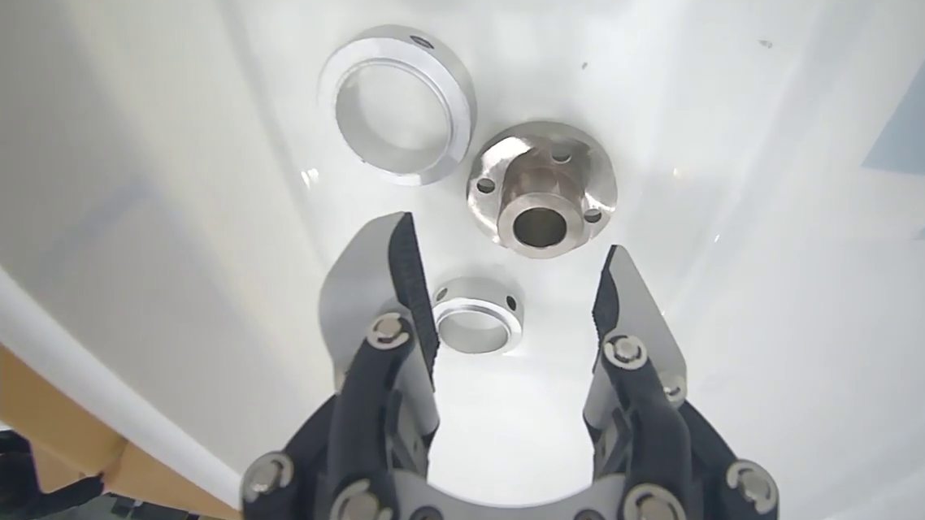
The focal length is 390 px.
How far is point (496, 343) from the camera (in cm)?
21.1
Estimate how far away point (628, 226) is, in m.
0.159
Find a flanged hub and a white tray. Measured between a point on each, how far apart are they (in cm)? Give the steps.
Flanged hub: pixel (540, 191), depth ≈ 12.6 cm
White tray: pixel (731, 65), depth ≈ 11.6 cm
Offset across the image ≈ 6.9 cm
Depth offset = 12.6 − 11.6 = 1.0 cm
Total distance = √(offset across the image² + depth offset²) = √(6.9² + 1.0²) = 7.0 cm
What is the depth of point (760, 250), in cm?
16.3
